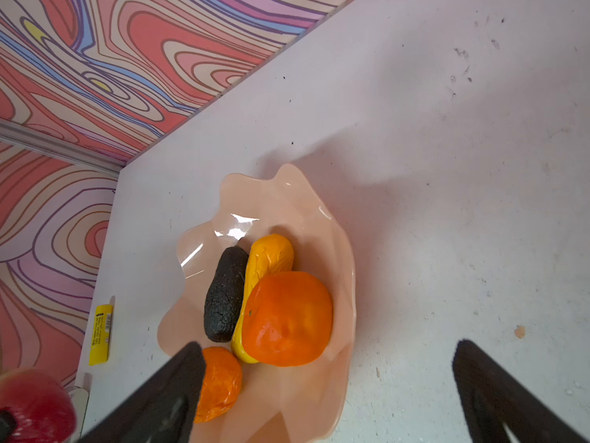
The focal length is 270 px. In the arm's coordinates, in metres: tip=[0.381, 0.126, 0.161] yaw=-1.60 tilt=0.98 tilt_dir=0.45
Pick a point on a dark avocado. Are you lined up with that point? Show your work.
Dark avocado: pixel (225, 296)
Spot straight below the gripper: (429, 331)
Error right in the picture ≈ -0.185 m
Error up in the picture ≈ 0.029 m
Picture right, in the arm's axes = (cos(yaw), sin(yaw)) = (cos(-1.60), sin(-1.60)) = (-0.029, -1.000)
Picture up, in the arm's axes = (-sin(yaw), cos(yaw)) = (1.000, -0.029)
Move = error right × picture right + error up × picture up = -0.185 × (-0.029, -1.000) + 0.029 × (1.000, -0.029) = (0.034, 0.184) m
Target = tip + move = (0.381, 0.126) + (0.034, 0.184) = (0.415, 0.310) m
Length of the move = √(0.034² + 0.184²) = 0.187 m
Lined up (within 0.02 m)? 0.187 ≥ 0.02, so no
